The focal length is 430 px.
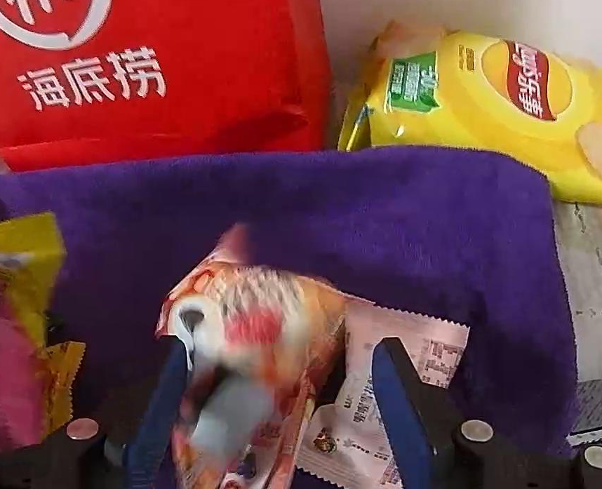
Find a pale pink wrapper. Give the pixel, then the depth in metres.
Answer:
(355,439), 0.152 metres

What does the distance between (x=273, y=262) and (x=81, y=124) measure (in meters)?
0.136

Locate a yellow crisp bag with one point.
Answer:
(503, 111)

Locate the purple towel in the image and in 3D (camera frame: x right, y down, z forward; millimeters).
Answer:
(412, 223), at (55, -10, 208)

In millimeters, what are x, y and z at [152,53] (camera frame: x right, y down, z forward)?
(-67, -88, 176)

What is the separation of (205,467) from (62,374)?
0.342 ft

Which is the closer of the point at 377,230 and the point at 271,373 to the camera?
the point at 271,373

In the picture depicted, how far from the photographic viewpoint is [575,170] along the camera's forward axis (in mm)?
200

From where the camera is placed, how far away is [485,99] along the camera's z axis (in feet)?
0.701

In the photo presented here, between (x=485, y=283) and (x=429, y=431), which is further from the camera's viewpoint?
(x=485, y=283)

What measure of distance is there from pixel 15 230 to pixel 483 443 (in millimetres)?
156

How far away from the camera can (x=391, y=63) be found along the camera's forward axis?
22.8cm

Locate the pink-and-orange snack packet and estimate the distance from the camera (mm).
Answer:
[250, 363], 125 mm

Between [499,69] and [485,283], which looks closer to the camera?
[485,283]

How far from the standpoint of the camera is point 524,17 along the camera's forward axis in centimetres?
24.7

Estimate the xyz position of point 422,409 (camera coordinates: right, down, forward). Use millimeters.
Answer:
(27, 36, 86)

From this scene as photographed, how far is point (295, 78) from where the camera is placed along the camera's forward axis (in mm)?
185

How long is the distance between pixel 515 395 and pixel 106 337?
0.627 ft

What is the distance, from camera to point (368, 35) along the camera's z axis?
27.6cm

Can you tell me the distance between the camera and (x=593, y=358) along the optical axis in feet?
0.551

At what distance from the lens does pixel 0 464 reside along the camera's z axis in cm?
6.4
